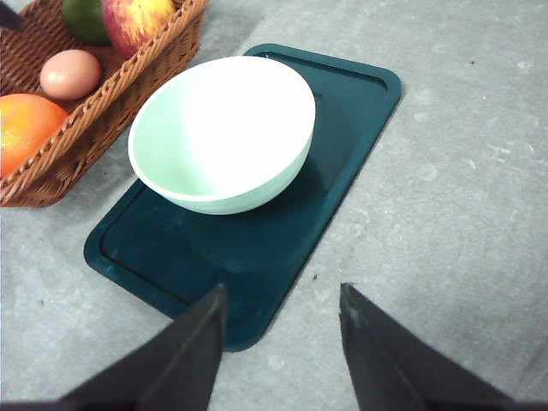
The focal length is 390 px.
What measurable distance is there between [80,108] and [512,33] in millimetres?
378

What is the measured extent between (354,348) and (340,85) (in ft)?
0.95

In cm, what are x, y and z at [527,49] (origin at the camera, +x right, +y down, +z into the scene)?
(21.6, -13.6, 34.0)

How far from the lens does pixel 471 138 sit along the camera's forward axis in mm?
301

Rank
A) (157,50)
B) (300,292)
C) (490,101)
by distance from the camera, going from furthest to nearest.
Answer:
1. (157,50)
2. (490,101)
3. (300,292)

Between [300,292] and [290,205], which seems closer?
[300,292]

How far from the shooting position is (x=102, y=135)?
1.142 ft

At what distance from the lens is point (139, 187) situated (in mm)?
327

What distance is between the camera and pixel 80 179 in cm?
34.9

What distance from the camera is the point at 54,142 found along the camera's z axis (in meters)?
0.29

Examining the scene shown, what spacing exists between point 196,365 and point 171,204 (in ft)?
0.78

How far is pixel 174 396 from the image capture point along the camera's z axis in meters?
0.08

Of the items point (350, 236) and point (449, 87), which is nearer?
point (350, 236)

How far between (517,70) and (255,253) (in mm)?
269

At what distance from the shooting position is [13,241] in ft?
1.06

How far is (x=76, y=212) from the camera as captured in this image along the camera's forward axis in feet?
1.08

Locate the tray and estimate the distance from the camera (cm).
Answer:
(171, 256), 28.8 cm

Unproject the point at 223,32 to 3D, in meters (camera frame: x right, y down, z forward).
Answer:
(-0.063, -0.189, 0.429)
